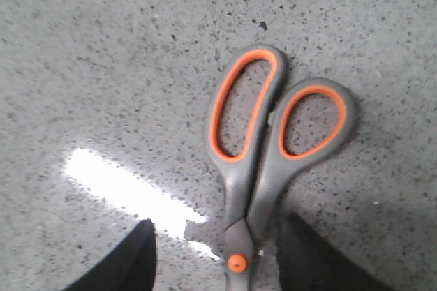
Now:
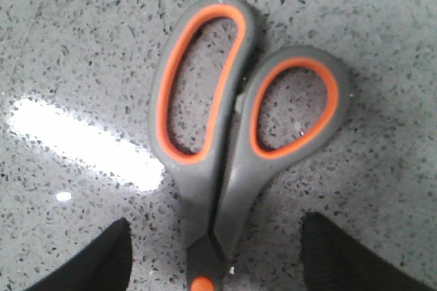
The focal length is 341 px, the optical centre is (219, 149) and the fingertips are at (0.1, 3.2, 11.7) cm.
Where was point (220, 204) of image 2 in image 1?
[253, 196]
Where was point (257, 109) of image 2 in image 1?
[284, 123]
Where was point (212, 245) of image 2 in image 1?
[246, 228]
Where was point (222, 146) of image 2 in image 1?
[257, 151]
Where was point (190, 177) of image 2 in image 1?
[232, 173]
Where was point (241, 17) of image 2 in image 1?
[273, 57]
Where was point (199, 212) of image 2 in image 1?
[237, 200]
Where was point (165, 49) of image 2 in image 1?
[218, 81]
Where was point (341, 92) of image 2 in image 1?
[348, 111]
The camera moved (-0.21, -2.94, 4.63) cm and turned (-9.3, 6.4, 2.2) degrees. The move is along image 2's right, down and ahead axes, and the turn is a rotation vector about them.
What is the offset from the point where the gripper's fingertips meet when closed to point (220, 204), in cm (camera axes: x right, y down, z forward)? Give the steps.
In image 1: (253, 196)
Lens distortion: small
Corrected for the turn = (253, 196) rotated by (9.3, -6.4, -2.2) degrees = (215, 140)
Parallax in y = 140 - 204 = -64 px
Pixels from centre = 140 - 149 = -9 px
Depth = (focal length · move down - pixels from centre · move ahead) / parallax = (341 · (-2.94) - (-9) · 4.63) / (-64) = (-1002.54 - (-41.67)) / (-64) = -960.87 / (-64) = 15.0 cm
Right of the camera = (x - centre x) · depth / focal length = (220 - 219) · 15.0 / 341 = 0.0 cm
Down from the camera = (y - centre y) · depth / focal length = (204 - 149) · 15.0 / 341 = 2.4 cm
Offset = (right, down, depth) - fingertips = (0.0, 2.4, 15.0) - (0.1, 3.2, 11.7) = (-0.1, -0.8, 3.3) cm
Would the fingertips close on that exact spot? no
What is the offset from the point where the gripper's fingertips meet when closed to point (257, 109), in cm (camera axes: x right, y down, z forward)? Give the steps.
In image 1: (284, 123)
Lens distortion: small
Corrected for the turn = (284, 123) rotated by (9.3, -6.4, -2.2) degrees = (244, 65)
Parallax in y = 65 - 109 = -44 px
Pixels from centre = 65 - 149 = -84 px
Depth = (focal length · move down - pixels from centre · move ahead) / parallax = (341 · (-2.94) - (-84) · 4.63) / (-44) = (-1002.54 - (-388.92)) / (-44) = -613.62 / (-44) = 13.9 cm
Right of the camera = (x - centre x) · depth / focal length = (257 - 219) · 13.9 / 341 = 1.5 cm
Down from the camera = (y - centre y) · depth / focal length = (109 - 149) · 13.9 / 341 = -1.6 cm
Offset = (right, down, depth) - fingertips = (1.5, -1.6, 13.9) - (0.1, 3.2, 11.7) = (1.4, -4.8, 2.2) cm
Would the fingertips close on that exact spot? no
